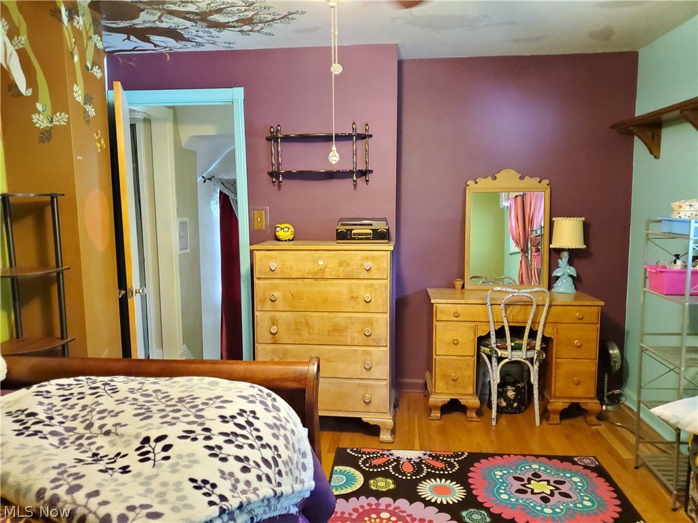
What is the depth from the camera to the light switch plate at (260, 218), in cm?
347.8
